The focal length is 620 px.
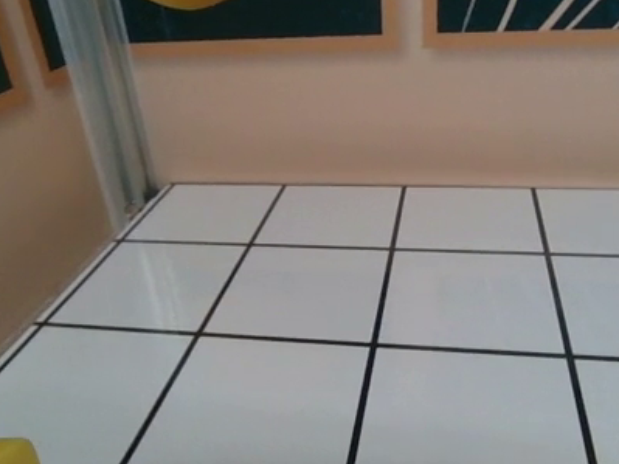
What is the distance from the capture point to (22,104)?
46.1 cm

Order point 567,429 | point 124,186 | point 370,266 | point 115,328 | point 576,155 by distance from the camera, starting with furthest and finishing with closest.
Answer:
point 124,186 > point 576,155 > point 370,266 > point 115,328 > point 567,429

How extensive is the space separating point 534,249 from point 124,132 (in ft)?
1.187

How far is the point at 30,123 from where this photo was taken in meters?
0.468

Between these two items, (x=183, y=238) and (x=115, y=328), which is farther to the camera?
(x=183, y=238)

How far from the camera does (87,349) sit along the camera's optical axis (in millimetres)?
346

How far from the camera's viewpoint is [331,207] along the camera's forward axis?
477 millimetres

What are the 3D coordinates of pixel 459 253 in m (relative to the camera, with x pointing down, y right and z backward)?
(0.014, 0.099, -0.399)

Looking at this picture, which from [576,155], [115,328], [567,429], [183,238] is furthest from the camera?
[576,155]

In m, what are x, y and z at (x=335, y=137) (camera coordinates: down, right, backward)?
(-0.081, 0.023, -0.530)

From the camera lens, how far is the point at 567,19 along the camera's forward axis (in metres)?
0.443

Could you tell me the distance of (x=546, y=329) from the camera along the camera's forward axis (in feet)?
1.061

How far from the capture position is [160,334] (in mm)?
353

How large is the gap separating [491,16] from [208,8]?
8.77 inches

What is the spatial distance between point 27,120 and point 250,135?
0.178 meters

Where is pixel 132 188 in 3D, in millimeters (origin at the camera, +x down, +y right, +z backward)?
(-39, -161, -569)

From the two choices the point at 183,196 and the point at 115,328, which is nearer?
the point at 115,328

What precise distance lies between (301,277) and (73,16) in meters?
0.290

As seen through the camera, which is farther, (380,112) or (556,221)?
(380,112)

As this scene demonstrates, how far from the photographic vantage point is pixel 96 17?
19.98 inches

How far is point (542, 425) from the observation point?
0.871 feet

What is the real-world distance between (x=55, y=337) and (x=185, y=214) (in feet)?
0.509

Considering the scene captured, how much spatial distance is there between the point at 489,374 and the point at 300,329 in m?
0.106
